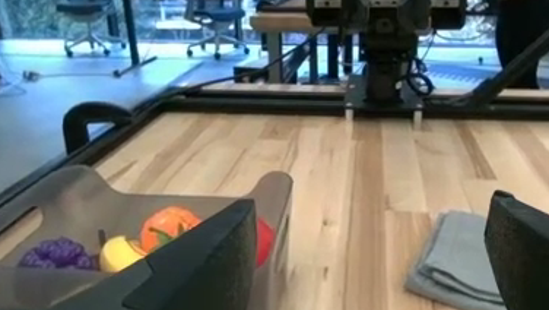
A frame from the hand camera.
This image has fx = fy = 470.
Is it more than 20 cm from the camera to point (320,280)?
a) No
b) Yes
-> b
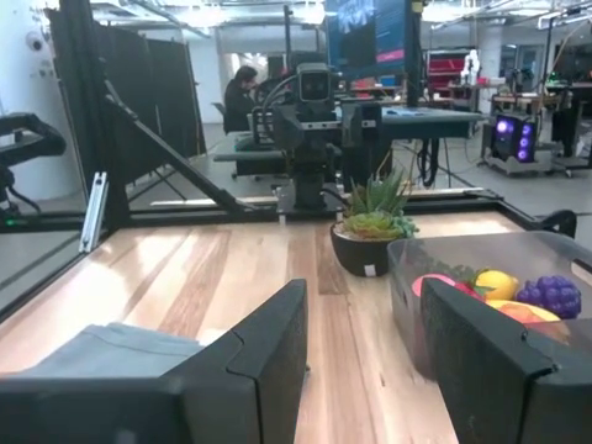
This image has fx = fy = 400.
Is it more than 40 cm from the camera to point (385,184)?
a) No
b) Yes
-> b
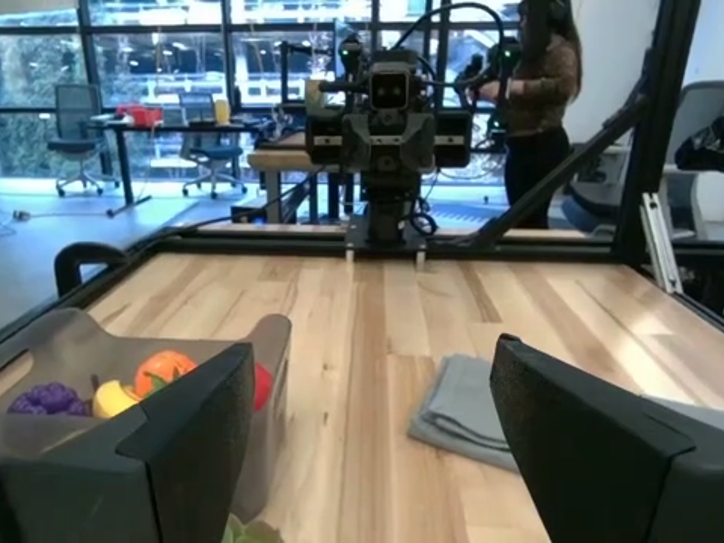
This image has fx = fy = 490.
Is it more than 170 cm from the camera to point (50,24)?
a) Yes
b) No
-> a
